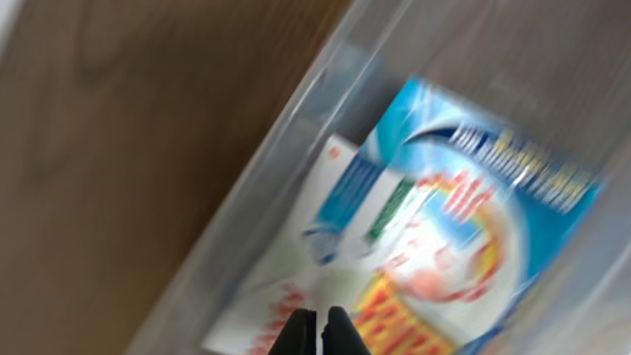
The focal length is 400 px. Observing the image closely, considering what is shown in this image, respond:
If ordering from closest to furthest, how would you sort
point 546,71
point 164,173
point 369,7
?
point 546,71 → point 369,7 → point 164,173

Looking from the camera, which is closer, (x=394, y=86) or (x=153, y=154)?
(x=394, y=86)

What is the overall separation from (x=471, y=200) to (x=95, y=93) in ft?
0.905

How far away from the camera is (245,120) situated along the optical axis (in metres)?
0.260

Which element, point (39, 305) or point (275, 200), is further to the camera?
point (39, 305)

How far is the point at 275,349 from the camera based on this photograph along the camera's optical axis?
0.072 m

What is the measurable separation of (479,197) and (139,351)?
238 millimetres

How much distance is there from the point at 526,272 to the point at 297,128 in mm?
148

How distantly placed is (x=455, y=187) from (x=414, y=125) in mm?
36

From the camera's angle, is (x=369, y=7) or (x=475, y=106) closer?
(x=475, y=106)

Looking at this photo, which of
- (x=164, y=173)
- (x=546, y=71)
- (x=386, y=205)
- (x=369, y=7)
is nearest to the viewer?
(x=386, y=205)

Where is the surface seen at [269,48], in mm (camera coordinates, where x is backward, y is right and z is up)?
(-261, -30, 85)

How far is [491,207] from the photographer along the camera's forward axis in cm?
18.4

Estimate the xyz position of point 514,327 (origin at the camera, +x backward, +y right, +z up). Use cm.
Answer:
(-20.4, 10.4, -7.8)

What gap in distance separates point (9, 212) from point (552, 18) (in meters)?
0.402

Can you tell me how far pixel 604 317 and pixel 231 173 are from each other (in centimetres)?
22.1

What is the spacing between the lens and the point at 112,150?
28.9 centimetres

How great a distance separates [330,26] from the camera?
251 mm

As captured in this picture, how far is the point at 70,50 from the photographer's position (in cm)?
31.0

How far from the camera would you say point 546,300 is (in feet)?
0.662

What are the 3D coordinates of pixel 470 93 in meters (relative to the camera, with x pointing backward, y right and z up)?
(-0.222, 0.086, 0.047)

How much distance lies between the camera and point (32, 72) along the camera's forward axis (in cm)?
31.9

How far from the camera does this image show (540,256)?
0.177 metres
